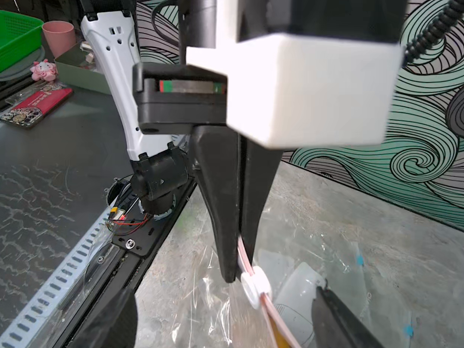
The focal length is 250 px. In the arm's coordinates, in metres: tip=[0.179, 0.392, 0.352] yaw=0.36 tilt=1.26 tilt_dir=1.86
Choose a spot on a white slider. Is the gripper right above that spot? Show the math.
White slider: at (255, 288)
Going straight down, the gripper lands: below the image
Offset right in the image ≈ 0.015 m
Offset up in the image ≈ 0.012 m
Image right, in the arm's axes = (cos(yaw), sin(yaw)) = (cos(0.36), sin(0.36)) = (0.936, 0.352)
Image up, in the arm's axes = (-sin(yaw), cos(yaw)) = (-0.352, 0.936)
Move = offset right × image right + offset up × image up = 0.015 × (0.936, 0.352) + 0.012 × (-0.352, 0.936) = (0.010, 0.017) m
Target = tip + move = (0.179, 0.392) + (0.010, 0.017) = (0.189, 0.409) m
Distance to move = √(0.010² + 0.017²) = 0.01972 m
Lined up (within 0.02 m)? 0.01972 < 0.02, so yes
